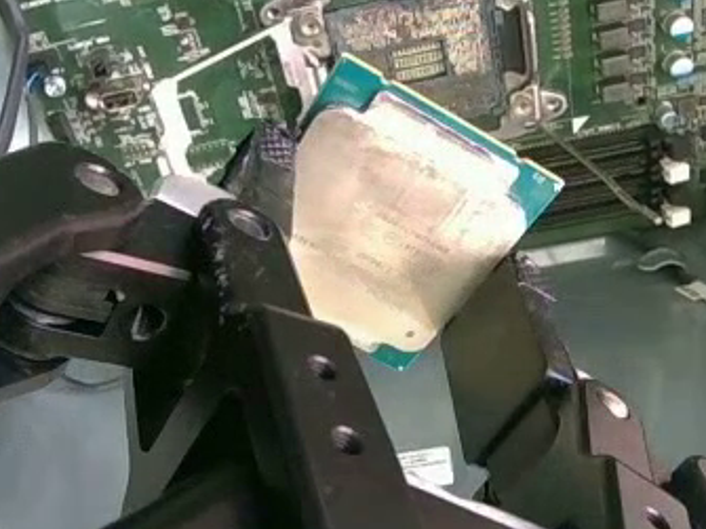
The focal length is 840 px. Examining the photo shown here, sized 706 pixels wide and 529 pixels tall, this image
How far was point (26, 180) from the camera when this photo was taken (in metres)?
0.096

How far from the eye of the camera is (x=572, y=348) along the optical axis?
1.005 feet

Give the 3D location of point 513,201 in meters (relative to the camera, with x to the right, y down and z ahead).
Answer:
(0.027, -0.011, 0.145)

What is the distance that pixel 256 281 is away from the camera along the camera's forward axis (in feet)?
0.332

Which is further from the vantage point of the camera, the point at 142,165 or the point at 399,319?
the point at 142,165

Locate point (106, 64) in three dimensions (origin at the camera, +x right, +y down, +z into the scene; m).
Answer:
(-0.091, -0.074, 0.307)

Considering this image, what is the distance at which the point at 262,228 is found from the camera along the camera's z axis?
0.383 ft

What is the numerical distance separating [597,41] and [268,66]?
11.8cm

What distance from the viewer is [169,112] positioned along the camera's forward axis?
0.268 metres

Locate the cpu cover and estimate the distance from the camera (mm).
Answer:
(403,213), 146 mm

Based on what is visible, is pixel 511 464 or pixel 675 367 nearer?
pixel 511 464

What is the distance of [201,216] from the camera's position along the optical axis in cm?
11.6

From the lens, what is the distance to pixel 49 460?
0.310 metres

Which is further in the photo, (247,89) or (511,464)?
(247,89)

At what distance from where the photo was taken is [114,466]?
300mm

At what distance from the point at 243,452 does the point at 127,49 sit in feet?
0.824

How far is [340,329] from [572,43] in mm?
239
